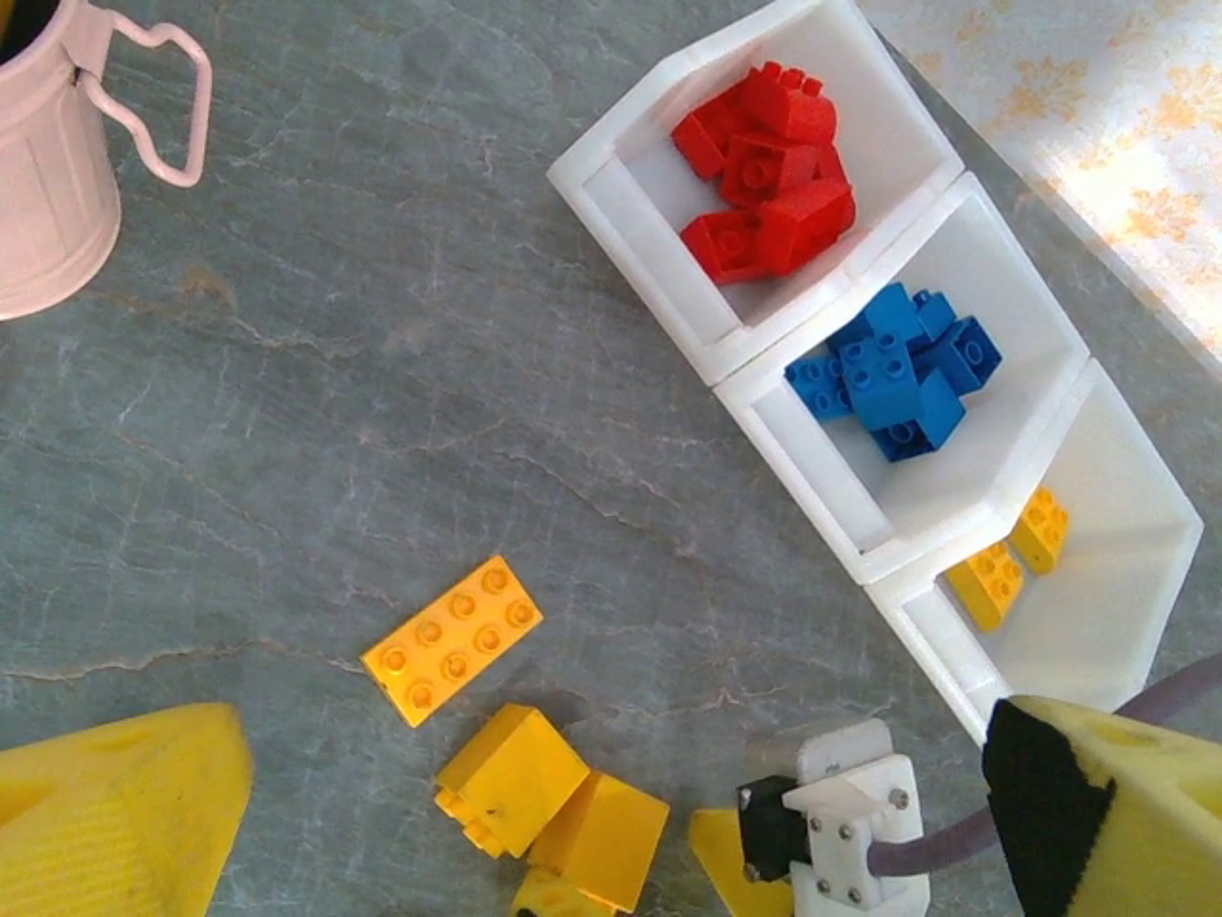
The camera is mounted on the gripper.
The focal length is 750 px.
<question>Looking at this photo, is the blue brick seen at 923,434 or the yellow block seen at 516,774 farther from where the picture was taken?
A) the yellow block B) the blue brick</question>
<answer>B</answer>
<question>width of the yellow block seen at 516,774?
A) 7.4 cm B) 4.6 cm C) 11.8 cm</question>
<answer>B</answer>
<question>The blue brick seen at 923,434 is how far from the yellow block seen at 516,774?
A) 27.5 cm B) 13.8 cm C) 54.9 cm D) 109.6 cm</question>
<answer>A</answer>
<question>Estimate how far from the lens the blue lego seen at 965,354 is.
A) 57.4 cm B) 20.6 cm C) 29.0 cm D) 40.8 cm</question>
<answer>D</answer>
